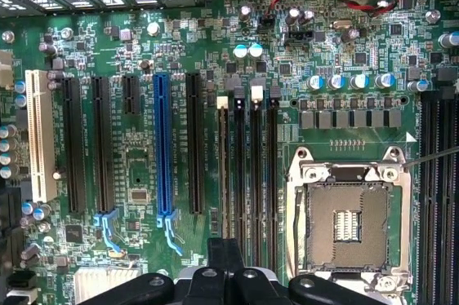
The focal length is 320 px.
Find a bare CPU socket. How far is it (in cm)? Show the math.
Pixel: (347, 217)
Endpoints: (347, 183), (347, 270)
Size in the image = 270 - 183 = 87 px
Real size ≈ 5.7 cm
Depth = focal length * real size / size in the image = 320 * 5.7 / 87 = 21.0 cm
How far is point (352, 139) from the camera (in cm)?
20.2
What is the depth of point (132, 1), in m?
0.197
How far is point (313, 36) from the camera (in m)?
0.190
